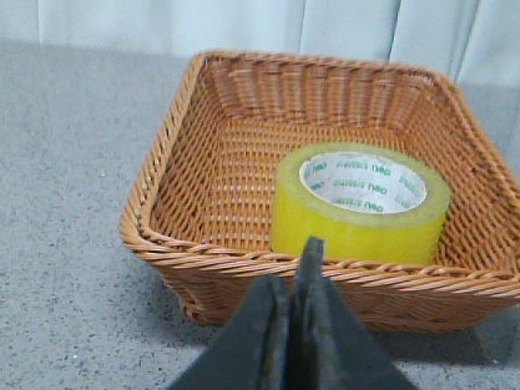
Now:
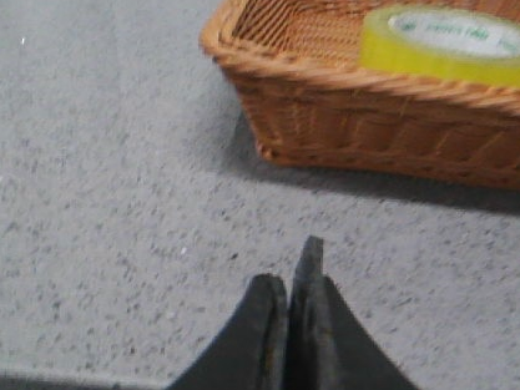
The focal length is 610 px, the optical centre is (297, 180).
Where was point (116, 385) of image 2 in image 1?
out of view
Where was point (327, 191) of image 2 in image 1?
hidden
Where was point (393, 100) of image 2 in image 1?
hidden
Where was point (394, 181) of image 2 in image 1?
hidden
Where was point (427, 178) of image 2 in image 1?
hidden
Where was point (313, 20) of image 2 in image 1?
[240, 127]
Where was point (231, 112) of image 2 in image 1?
hidden
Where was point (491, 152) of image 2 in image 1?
[389, 310]
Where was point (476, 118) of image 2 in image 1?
[370, 293]
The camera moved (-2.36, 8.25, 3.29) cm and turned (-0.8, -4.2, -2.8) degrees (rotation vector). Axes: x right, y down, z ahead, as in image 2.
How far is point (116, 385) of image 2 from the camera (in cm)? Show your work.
In image 1: out of view, so can't triangulate
Depth ≈ 19.0 cm
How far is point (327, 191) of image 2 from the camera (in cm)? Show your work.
In image 1: hidden, so can't triangulate
Depth ≈ 30.6 cm
